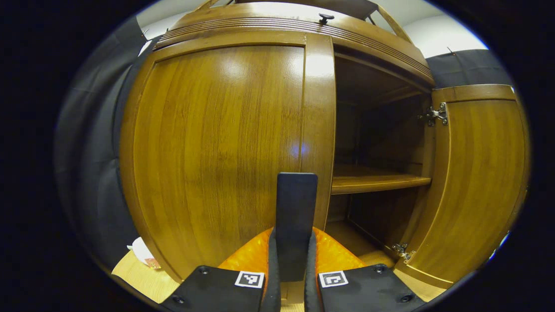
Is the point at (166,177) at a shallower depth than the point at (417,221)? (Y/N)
Y
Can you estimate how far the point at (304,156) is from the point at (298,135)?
about 2.6 cm
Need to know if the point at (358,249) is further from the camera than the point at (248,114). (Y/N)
Y
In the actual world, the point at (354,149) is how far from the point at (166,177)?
about 54.6 cm
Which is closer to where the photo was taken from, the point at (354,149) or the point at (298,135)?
the point at (298,135)
